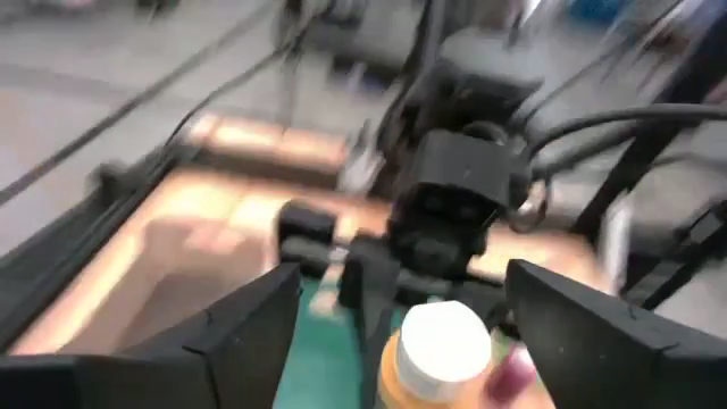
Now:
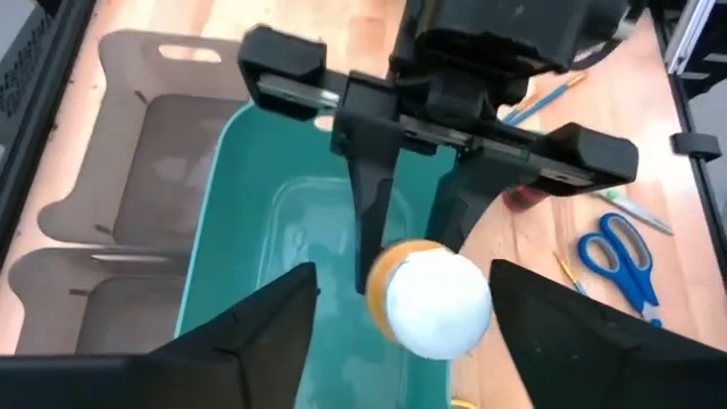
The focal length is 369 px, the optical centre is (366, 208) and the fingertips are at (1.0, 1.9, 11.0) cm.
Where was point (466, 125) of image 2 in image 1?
[446, 271]
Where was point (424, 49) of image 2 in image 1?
[410, 210]
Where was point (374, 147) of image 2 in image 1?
[377, 281]
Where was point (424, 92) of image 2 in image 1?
[412, 245]
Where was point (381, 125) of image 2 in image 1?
[382, 263]
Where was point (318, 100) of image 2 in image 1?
[329, 256]
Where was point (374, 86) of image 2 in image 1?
[373, 241]
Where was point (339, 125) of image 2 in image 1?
[349, 268]
